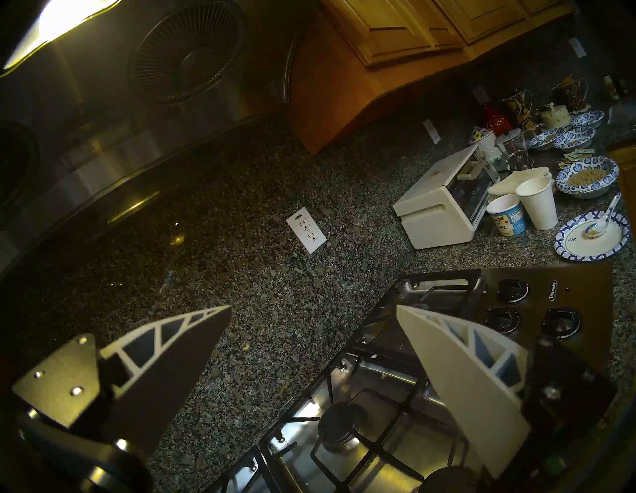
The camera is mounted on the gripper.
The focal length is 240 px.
The estimated depth of the toaster oven at pixel (x=443, y=206) from the camera is 67 centimetres.
In camera coordinates, the spot at (x=183, y=100) has a depth of 41 centimetres.
Of the spot at (x=460, y=396) and the spot at (x=544, y=320), the more remote from the camera is the spot at (x=544, y=320).
